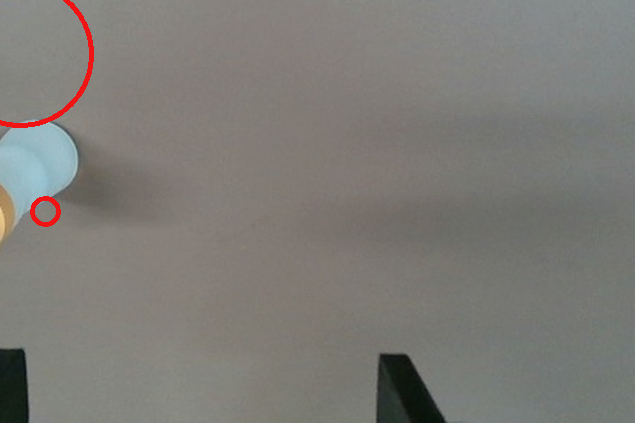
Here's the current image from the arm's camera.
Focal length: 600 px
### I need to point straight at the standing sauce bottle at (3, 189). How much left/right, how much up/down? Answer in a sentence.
Centering the claw on the standing sauce bottle at (3, 189) means moving it 15.0 centimetres to the left and 0.5 centimetres up.

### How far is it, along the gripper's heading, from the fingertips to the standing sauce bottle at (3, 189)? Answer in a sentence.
To be level with the standing sauce bottle at (3, 189), the gripper must still advance 24.1 centimetres.

